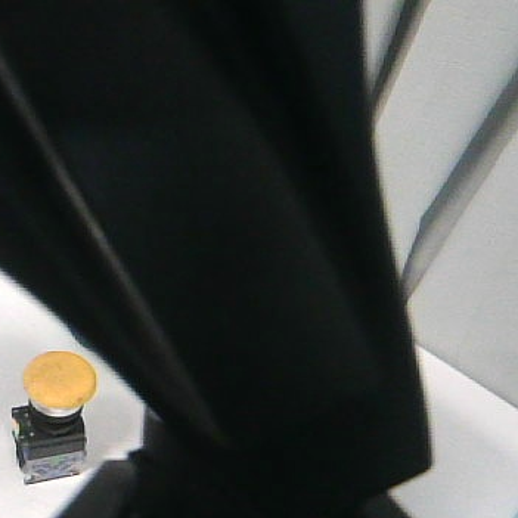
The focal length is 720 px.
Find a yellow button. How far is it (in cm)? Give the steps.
Pixel: (61, 382)
Endpoints: (24, 381), (96, 381)
Apparent size = 96 - 24 = 72 px
Physical size: about 3.7 cm
Depth = focal length * physical size / apparent size = 720 * 3.7 / 72 = 37.0 cm
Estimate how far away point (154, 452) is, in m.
0.093
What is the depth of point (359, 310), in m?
0.068
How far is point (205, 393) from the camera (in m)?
0.067
